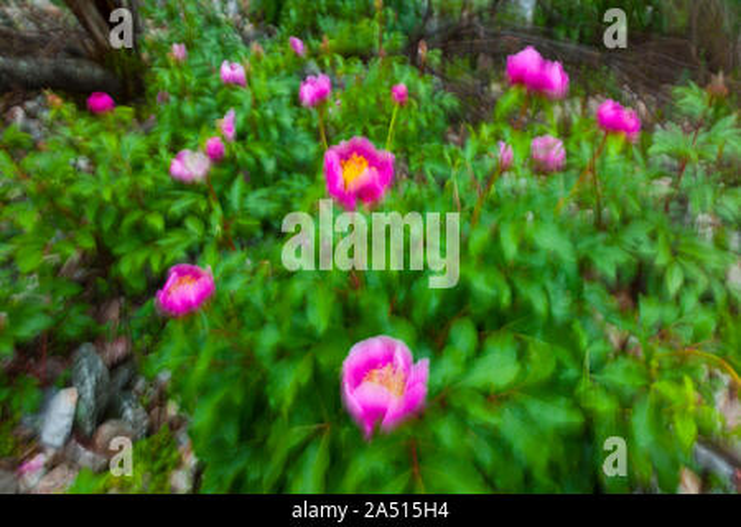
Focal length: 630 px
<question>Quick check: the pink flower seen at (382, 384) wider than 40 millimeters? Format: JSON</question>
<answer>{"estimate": true}</answer>
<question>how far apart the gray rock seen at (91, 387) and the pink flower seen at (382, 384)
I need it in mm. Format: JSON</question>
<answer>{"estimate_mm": 509}</answer>
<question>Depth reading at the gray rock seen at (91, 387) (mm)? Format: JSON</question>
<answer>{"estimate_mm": 862}</answer>
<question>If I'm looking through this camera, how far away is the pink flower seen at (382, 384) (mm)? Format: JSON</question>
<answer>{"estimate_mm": 547}</answer>
